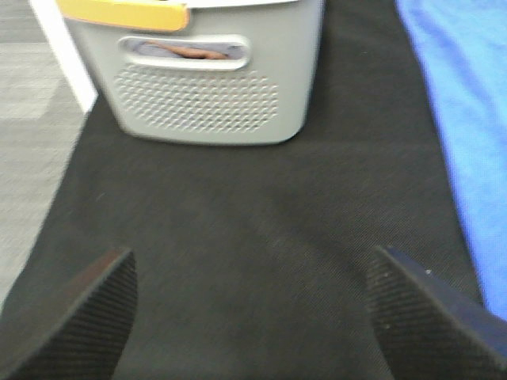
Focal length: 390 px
whats the distance to the white bin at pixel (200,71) from the gripper fingers

29.2 centimetres in a straight line.

whats the distance to the yellow strip from the gripper fingers

27.3 centimetres in a straight line.

